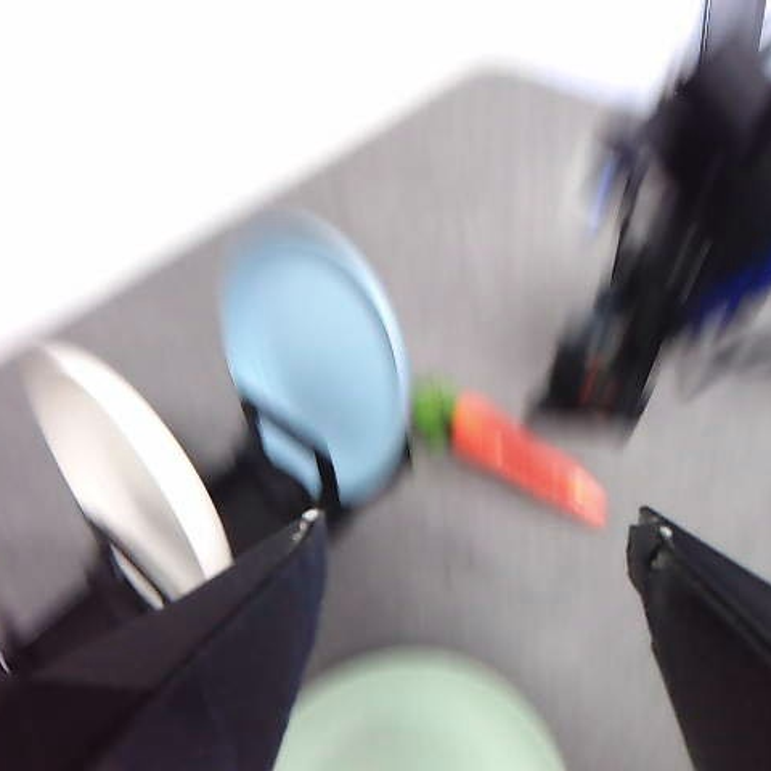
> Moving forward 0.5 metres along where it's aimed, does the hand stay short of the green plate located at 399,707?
No
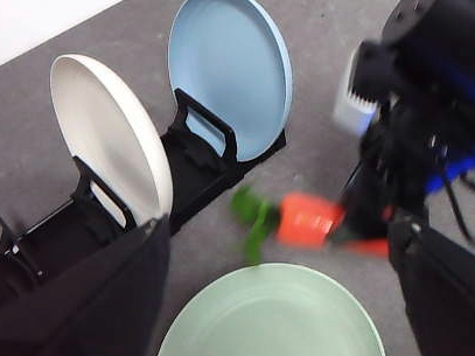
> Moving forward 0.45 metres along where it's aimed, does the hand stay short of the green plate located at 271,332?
No
